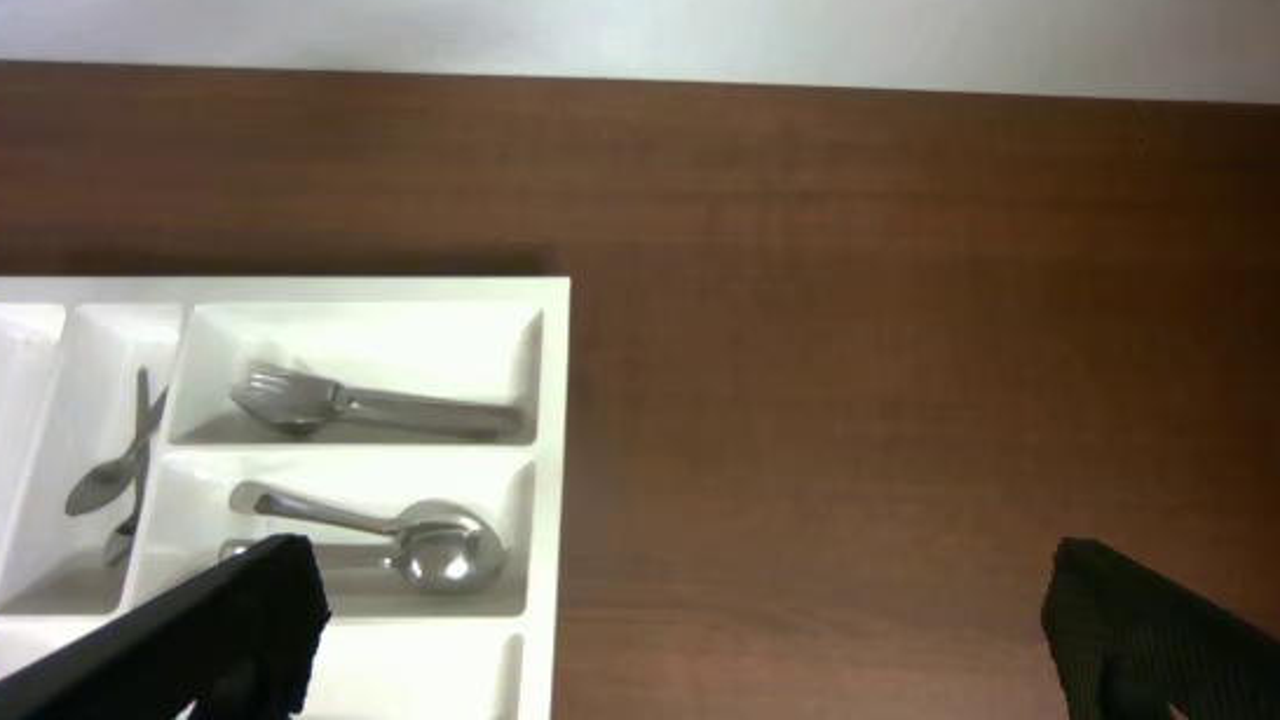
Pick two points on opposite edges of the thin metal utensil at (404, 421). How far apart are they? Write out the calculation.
Real size ≈ 19.2 cm
Endpoints: (230, 390), (498, 438)
Size in pixels = sqrt((498 - 230)^2 + (438 - 390)^2) = 272 px
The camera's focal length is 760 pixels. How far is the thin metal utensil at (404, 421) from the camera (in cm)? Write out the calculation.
Distance from the camera = focal length * real size / size in pixels = 760 * 19.2 / 272 = 53.6 cm
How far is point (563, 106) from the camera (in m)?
0.636
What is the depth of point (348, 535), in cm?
50.4
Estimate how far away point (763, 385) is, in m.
0.551
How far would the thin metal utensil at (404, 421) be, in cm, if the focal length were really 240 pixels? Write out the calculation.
Distance from the camera = focal length * real size / size in pixels = 240 * 19.2 / 272 = 16.9 cm
